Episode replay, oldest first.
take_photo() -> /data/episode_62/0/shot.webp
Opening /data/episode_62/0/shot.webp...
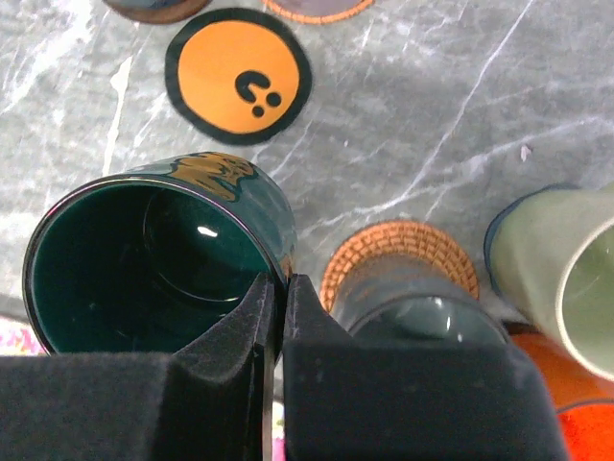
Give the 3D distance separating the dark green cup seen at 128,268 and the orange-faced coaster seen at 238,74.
approximately 140 mm
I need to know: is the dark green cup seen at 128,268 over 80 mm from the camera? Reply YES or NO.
YES
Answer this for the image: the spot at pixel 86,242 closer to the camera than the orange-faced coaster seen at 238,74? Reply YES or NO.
YES
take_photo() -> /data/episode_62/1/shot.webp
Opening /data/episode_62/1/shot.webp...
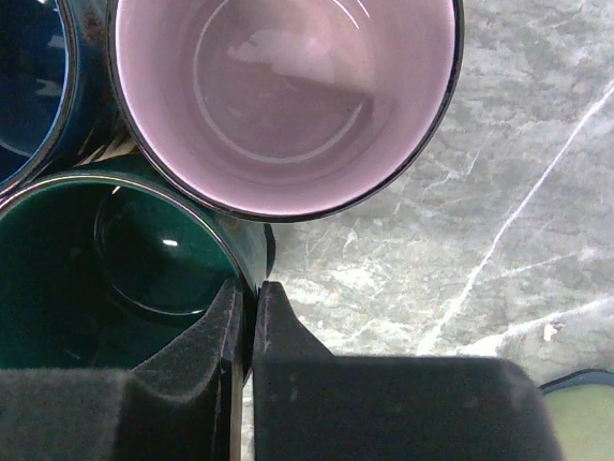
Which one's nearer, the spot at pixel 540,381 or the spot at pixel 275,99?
the spot at pixel 275,99
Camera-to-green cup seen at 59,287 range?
approximately 172 mm
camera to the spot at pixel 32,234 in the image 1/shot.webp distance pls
approximately 150 mm
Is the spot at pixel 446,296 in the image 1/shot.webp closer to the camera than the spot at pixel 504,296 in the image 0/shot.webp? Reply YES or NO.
YES
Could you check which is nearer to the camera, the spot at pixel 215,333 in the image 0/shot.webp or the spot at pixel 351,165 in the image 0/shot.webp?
the spot at pixel 215,333 in the image 0/shot.webp
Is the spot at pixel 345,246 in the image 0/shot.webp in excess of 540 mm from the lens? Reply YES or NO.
NO
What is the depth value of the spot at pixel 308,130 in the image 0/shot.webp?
approximately 267 mm
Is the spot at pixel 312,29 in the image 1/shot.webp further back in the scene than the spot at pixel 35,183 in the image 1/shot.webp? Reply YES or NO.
YES
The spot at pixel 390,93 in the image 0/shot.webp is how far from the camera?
approximately 262 mm
